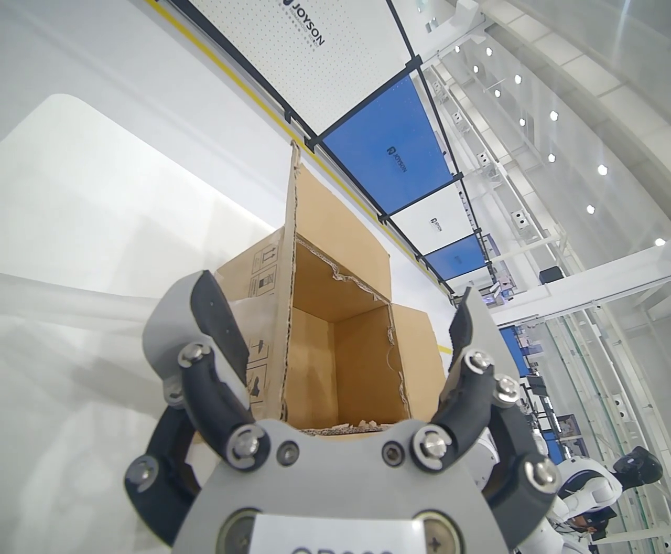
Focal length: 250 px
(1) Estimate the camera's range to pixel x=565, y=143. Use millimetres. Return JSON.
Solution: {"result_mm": 6902}
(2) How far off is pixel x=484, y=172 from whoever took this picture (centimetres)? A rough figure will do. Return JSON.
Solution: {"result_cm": 754}
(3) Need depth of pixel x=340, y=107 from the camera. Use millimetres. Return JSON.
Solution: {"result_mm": 2107}
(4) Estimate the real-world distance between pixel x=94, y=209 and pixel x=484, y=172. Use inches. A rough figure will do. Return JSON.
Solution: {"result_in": 361}
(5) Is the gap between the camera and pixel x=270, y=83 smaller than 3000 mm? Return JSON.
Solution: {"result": true}
